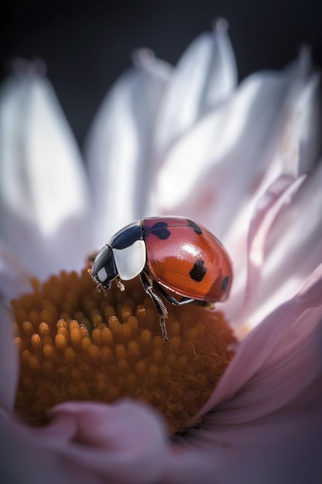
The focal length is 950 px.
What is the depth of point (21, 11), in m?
0.086
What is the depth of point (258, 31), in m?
0.084
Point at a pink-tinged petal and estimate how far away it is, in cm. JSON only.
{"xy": [124, 145], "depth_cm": 6.3}
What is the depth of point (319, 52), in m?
0.079
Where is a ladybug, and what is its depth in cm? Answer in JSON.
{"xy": [166, 263], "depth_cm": 4.6}
